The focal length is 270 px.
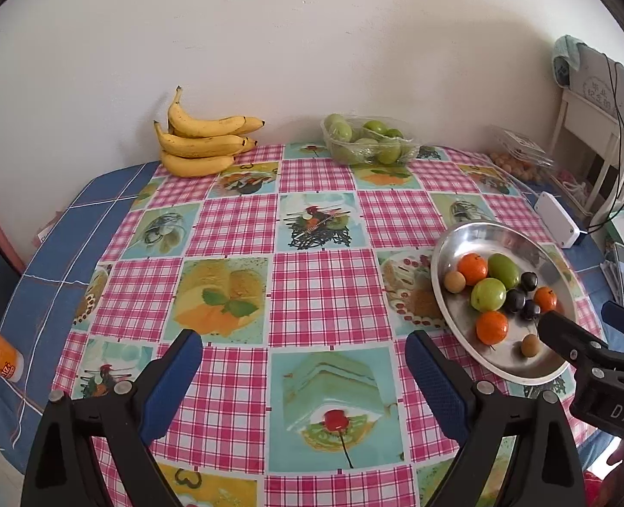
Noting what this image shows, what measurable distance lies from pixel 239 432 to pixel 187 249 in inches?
9.76

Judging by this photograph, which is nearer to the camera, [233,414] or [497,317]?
[233,414]

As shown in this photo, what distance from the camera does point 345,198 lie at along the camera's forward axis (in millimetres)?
400

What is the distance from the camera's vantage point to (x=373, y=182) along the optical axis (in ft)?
1.400

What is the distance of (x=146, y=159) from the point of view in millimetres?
547

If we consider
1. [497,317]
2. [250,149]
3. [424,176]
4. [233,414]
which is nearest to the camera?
[233,414]

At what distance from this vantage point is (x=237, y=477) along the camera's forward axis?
6.08 inches

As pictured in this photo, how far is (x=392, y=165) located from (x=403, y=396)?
0.402 m

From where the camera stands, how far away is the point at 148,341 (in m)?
0.242

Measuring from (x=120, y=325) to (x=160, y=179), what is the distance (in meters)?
0.347

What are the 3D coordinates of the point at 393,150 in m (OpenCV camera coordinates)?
(0.151, -0.188, 0.443)

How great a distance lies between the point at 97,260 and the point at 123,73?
43.9 cm

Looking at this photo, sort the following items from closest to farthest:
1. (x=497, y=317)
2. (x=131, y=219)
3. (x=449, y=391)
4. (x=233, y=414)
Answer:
(x=449, y=391) → (x=233, y=414) → (x=497, y=317) → (x=131, y=219)

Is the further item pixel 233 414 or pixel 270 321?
pixel 270 321

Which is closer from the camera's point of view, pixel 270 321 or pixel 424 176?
pixel 270 321

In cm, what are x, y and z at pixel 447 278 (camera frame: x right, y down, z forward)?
(15.7, 2.7, 27.5)

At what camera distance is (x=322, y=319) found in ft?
0.869

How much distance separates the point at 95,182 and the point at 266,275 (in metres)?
0.626

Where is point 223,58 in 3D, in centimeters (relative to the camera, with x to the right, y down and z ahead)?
(-17.3, -39.6, 40.5)

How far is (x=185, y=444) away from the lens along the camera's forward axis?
17.1 centimetres

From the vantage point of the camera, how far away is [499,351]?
0.223 metres

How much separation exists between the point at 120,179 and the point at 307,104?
486mm

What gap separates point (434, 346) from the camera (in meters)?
0.093
